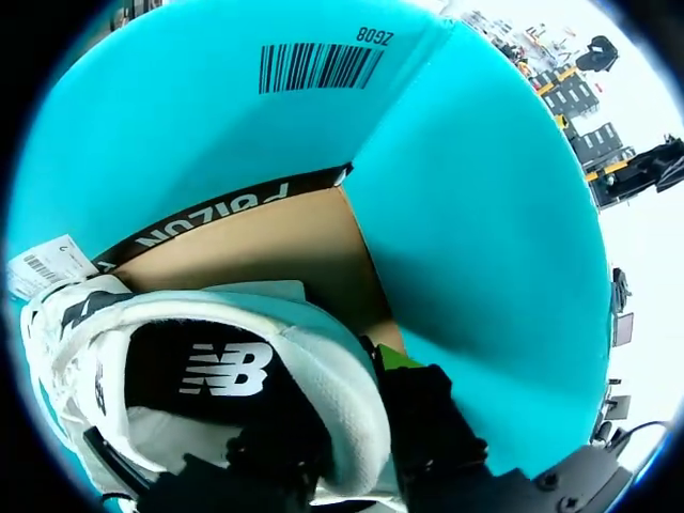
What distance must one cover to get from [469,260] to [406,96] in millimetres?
78

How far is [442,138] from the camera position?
7.5cm

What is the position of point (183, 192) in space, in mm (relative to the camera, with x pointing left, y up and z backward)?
(89, 36, -85)

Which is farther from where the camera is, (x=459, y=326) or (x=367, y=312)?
(x=367, y=312)

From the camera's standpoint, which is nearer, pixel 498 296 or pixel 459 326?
pixel 498 296

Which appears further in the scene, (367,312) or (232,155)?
(367,312)

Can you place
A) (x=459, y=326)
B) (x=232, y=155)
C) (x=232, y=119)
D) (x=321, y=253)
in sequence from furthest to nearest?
(x=321, y=253) → (x=459, y=326) → (x=232, y=155) → (x=232, y=119)

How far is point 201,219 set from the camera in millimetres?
122

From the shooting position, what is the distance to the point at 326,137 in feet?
0.33

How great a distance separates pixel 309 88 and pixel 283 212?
0.343 ft

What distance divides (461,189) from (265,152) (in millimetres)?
89

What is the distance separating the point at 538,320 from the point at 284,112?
12.6 cm

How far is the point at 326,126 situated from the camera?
3.54 inches

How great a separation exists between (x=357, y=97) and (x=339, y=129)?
0.076 feet

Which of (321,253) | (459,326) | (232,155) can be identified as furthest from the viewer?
(321,253)

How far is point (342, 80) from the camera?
62 millimetres

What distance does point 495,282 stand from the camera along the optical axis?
78 mm

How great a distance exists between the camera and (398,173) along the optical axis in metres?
0.11

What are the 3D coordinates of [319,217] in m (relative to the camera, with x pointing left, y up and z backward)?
(0.029, 0.034, -0.164)

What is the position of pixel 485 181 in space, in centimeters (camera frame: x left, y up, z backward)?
(-4.5, 2.9, -6.7)

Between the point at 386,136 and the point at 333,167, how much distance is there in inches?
1.77

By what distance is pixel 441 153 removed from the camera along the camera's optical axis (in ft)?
0.26

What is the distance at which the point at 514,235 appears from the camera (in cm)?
6.4
